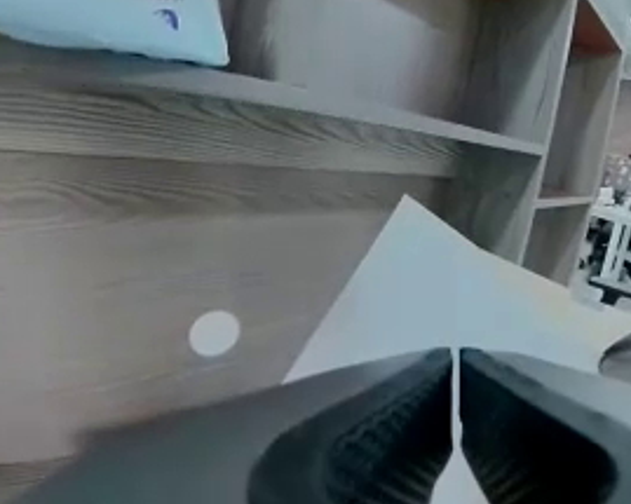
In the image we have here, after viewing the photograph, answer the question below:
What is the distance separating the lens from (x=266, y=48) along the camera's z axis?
19.4 cm

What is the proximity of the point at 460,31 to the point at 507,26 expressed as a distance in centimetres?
6.2

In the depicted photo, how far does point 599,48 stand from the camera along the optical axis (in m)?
0.39

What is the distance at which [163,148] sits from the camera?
0.27 m

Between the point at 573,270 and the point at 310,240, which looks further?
the point at 573,270

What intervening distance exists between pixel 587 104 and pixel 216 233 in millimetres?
602

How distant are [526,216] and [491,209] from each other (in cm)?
5.0

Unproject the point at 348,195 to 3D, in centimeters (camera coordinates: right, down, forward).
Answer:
(3.3, -5.9, 38.1)

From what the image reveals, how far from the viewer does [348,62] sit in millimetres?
321

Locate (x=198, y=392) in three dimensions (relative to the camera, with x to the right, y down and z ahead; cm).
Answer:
(-12.3, 14.3, 38.1)

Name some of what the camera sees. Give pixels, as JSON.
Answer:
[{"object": "sheet", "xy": [425, 298]}]

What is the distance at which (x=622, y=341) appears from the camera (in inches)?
6.04

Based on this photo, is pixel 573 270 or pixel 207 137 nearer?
pixel 207 137

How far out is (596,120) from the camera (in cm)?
44.0

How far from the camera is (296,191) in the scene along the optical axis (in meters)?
0.35

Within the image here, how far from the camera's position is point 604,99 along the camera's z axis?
0.42m

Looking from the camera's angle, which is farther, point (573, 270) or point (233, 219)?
point (573, 270)

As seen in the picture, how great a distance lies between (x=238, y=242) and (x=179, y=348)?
0.12m
